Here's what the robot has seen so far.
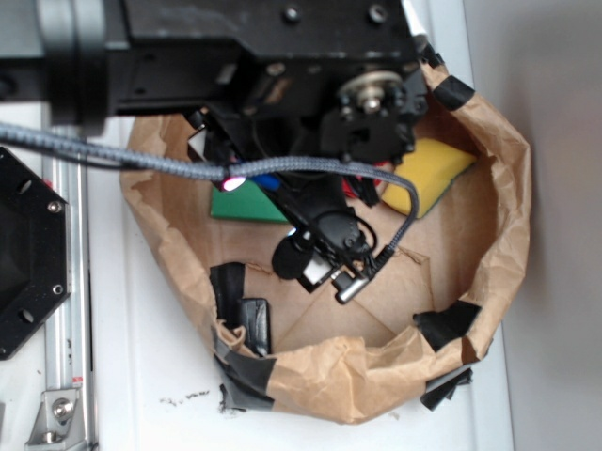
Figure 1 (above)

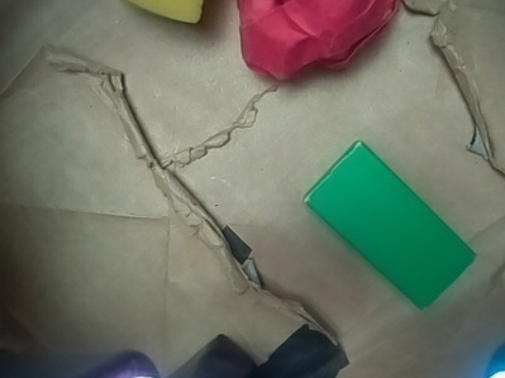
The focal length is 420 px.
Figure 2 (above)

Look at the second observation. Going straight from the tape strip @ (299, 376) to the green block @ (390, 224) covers 3 inches.
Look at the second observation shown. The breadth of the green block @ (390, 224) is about 1 inch.
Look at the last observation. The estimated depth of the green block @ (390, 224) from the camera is 6 inches.
